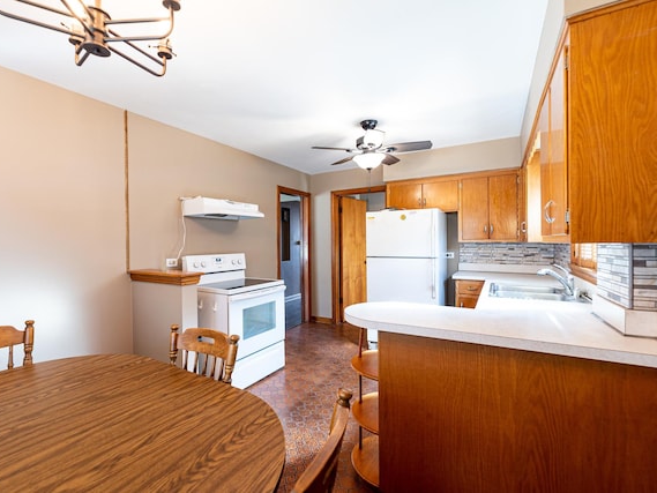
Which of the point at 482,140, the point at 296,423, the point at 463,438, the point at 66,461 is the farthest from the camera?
the point at 482,140

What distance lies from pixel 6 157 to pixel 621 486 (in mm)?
3444

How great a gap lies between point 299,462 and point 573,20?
2.37m

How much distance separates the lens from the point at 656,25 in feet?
3.45

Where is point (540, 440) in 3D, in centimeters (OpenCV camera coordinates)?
(80, 73, 124)

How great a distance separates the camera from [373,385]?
2.85 m

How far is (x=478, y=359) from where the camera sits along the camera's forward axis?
133 cm

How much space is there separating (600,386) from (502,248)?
2956mm

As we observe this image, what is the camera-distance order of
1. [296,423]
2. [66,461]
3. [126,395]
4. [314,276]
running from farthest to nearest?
1. [314,276]
2. [296,423]
3. [126,395]
4. [66,461]

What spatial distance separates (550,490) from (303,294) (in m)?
3.87

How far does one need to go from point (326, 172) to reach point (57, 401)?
4.22 meters

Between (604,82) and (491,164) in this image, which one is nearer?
(604,82)

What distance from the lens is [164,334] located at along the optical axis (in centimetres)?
244

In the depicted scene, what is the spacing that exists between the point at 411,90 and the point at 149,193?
2.32 metres

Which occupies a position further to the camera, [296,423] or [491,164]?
[491,164]

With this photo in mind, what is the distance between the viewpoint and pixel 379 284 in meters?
3.69

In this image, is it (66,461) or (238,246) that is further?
(238,246)

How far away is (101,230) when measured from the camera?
7.86 feet

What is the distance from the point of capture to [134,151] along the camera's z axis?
2.63 m

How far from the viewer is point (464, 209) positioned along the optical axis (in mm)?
3758

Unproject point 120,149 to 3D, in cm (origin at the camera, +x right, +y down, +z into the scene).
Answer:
(-170, -79, 253)

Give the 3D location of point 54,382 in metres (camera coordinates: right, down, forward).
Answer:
(-1.06, 0.52, 1.18)

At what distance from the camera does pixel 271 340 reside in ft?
9.98
